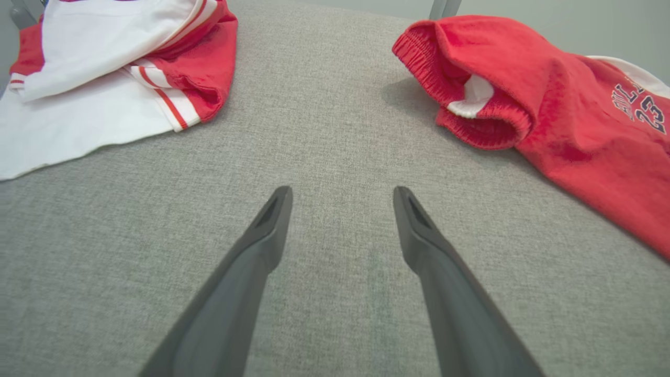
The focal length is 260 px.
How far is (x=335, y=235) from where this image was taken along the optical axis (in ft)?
0.447

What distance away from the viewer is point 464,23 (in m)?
0.167

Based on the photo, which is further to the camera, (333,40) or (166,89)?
(333,40)

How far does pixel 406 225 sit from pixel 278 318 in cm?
7.4

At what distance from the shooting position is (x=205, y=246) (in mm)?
128

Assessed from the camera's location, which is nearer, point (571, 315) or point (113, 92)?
point (571, 315)

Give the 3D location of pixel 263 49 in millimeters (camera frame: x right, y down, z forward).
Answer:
(-68, -124, 240)

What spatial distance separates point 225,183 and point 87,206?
0.239ft

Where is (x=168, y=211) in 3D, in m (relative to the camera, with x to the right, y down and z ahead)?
(-0.089, 0.017, 0.135)

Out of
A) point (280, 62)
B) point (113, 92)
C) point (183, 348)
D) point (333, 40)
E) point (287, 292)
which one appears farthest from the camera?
point (333, 40)

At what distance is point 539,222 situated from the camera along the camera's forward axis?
15.1cm

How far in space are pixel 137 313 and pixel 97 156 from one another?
3.96 inches

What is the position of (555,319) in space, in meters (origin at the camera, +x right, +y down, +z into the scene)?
(0.112, 0.071, 0.124)

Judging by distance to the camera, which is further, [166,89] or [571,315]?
[166,89]

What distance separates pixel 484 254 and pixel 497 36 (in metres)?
0.137

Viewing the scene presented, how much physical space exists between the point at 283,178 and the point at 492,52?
0.151 m

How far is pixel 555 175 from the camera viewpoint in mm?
164

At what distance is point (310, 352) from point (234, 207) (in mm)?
81

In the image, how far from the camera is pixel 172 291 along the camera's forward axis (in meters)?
0.116

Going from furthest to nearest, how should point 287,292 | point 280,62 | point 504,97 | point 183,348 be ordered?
point 280,62, point 504,97, point 287,292, point 183,348

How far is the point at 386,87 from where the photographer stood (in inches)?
8.51

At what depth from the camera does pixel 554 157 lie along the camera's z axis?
16.3 centimetres

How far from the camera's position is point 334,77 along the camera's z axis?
0.218 m
